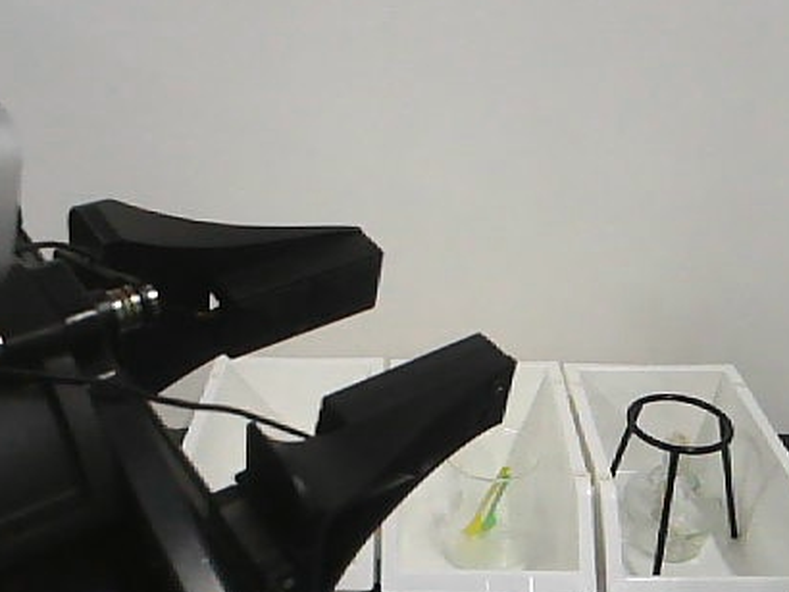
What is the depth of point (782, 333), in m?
0.917
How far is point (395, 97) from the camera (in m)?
0.827
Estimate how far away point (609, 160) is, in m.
0.841
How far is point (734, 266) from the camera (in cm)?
88.5
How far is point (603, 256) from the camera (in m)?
0.879
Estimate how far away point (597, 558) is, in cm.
68.4
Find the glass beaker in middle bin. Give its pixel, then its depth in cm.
(489, 539), 80.5 cm
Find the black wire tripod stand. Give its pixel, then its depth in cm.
(630, 416), 85.8 cm
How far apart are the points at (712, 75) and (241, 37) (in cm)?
40.6
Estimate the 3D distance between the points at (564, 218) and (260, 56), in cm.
30.5
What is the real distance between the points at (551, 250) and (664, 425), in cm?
19.1
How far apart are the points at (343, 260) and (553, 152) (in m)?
0.629
